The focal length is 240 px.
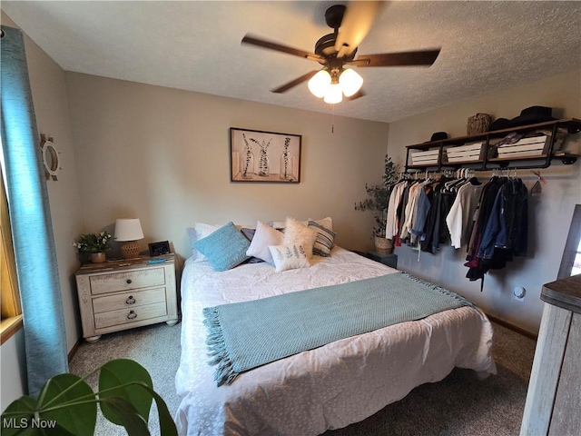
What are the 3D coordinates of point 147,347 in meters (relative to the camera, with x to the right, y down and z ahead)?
(-1.25, 1.13, 2.12)

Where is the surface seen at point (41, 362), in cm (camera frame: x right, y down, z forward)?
(-147, 86, 143)

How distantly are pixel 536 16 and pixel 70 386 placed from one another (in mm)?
2575

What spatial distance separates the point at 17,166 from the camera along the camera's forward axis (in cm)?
128

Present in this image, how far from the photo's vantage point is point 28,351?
54.6 inches

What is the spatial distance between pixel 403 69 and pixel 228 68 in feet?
4.91

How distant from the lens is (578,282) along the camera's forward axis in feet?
2.07

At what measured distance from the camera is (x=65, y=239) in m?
2.02

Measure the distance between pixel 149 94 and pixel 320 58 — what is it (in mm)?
1959

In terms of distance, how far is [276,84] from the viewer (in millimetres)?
2422

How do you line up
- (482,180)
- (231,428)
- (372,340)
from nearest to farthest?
(231,428)
(372,340)
(482,180)

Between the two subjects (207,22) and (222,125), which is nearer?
(207,22)

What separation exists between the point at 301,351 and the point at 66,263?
210 centimetres

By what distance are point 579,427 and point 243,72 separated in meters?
2.64

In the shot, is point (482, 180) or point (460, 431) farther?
point (482, 180)

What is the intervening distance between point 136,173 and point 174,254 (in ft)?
3.06

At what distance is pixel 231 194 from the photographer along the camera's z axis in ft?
9.68

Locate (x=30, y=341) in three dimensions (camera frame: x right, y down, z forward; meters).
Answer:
(-1.49, 0.71, 1.39)

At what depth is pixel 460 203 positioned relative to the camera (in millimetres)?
2438

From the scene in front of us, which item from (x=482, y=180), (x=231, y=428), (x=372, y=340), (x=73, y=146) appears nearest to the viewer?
(x=231, y=428)

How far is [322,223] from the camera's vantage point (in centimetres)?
313

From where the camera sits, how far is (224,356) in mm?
1171

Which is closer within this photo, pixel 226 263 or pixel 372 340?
pixel 372 340
